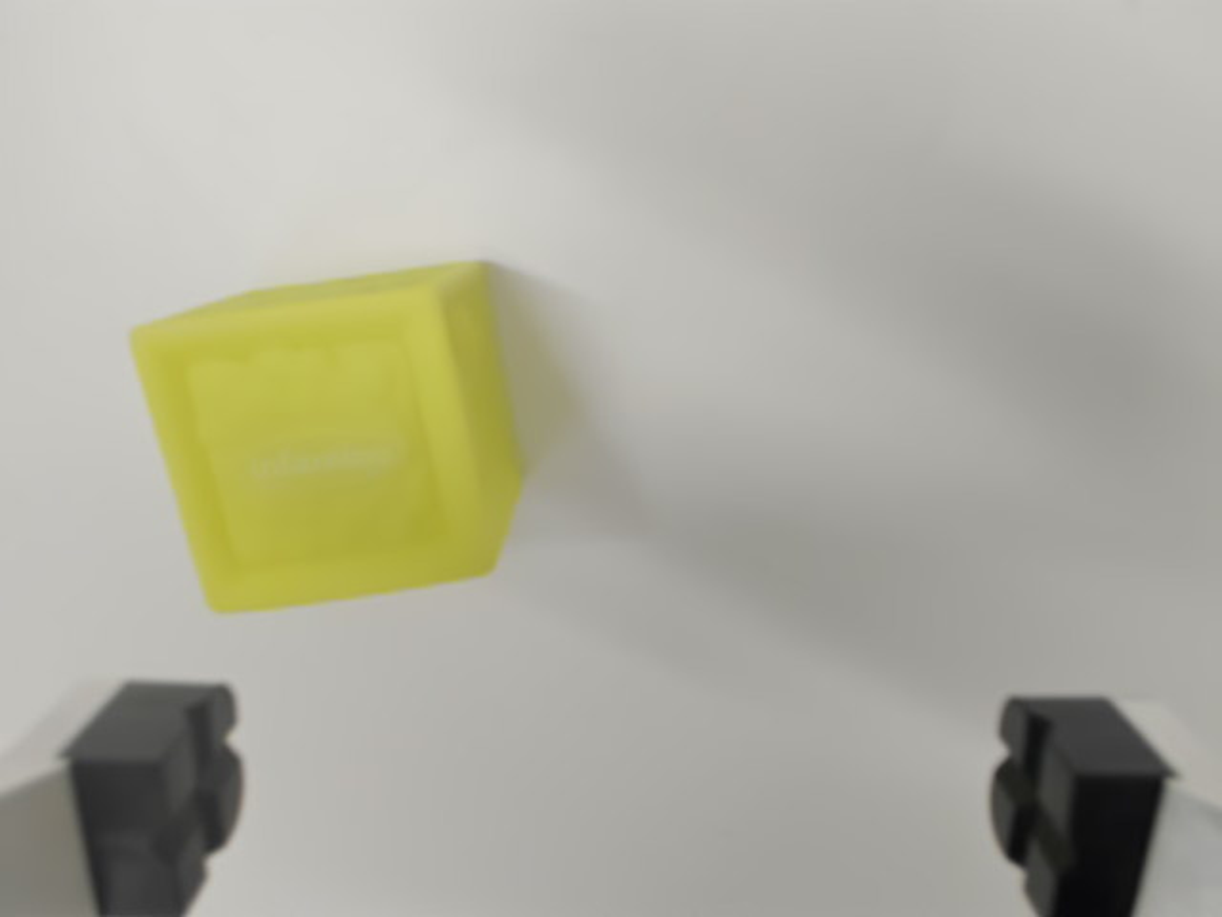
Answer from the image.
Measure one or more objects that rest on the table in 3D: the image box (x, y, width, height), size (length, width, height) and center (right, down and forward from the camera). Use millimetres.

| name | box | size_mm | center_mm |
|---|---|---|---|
| yellow cube | [132, 264, 389, 347] | [57, 56, 52] | [-51, -8, 200] |

